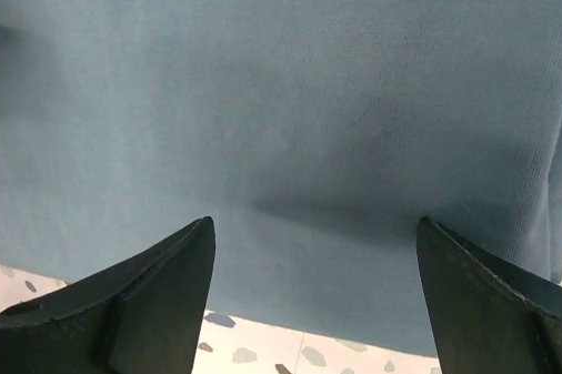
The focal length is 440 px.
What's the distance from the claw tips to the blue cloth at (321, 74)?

Roughly 5.1 centimeters.

